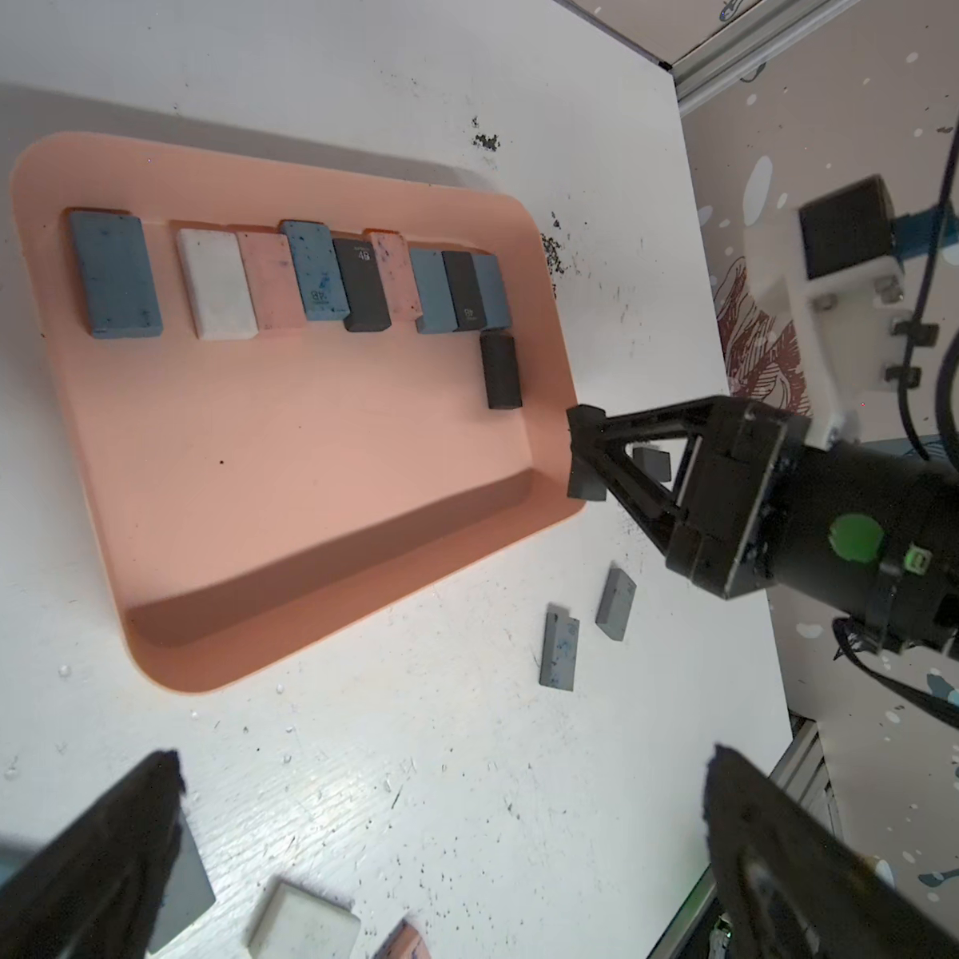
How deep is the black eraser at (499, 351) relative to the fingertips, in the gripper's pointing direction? It's 27.9 cm.
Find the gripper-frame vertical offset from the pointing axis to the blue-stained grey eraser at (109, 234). The gripper's vertical error to the blue-stained grey eraser at (109, 234), expressed in its own frame, is 7.0 cm up.
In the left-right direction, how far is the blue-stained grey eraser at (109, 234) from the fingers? Maybe 12.9 cm left.
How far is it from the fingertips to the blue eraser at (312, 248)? The fingertips are 23.9 cm from the blue eraser at (312, 248).
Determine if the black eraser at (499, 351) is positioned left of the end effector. no
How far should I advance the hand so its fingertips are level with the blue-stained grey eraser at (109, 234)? 16.5 cm forward.
